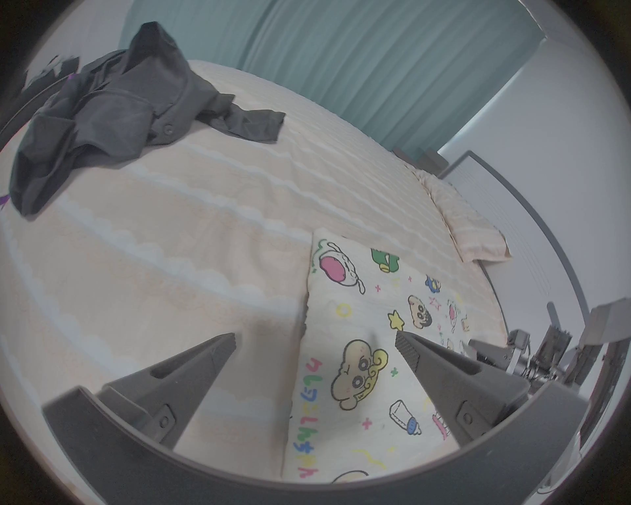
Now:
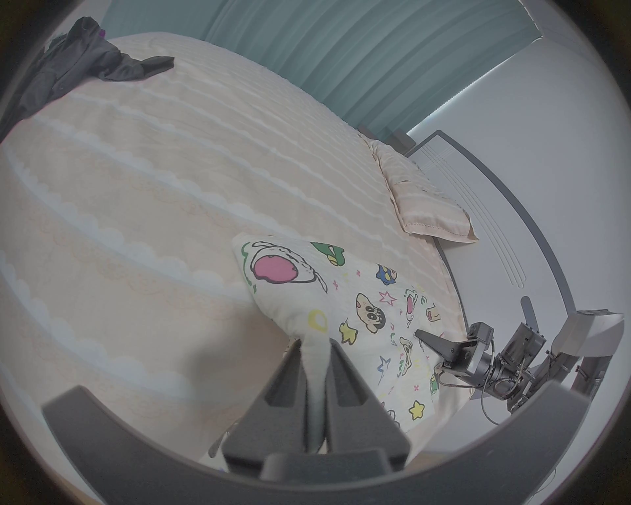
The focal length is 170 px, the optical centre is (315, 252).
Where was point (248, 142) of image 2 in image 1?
[396, 225]
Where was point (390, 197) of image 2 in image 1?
[448, 232]
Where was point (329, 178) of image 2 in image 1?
[429, 238]
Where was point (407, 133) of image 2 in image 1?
[438, 152]
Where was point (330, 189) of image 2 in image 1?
[433, 249]
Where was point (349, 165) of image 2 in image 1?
[425, 214]
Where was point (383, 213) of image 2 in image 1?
[452, 253]
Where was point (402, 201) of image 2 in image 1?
[457, 235]
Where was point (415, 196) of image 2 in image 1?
[467, 229]
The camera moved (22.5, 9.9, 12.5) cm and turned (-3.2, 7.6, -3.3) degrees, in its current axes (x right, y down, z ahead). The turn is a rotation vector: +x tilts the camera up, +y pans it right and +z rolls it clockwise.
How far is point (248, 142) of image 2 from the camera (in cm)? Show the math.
Match in image 1: (396, 225)
Lens distortion: too large to triangulate
Depth ≈ 21.9 cm
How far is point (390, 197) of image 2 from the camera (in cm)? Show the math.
Match in image 1: (448, 232)
Lens distortion: too large to triangulate
Depth ≈ 54.1 cm
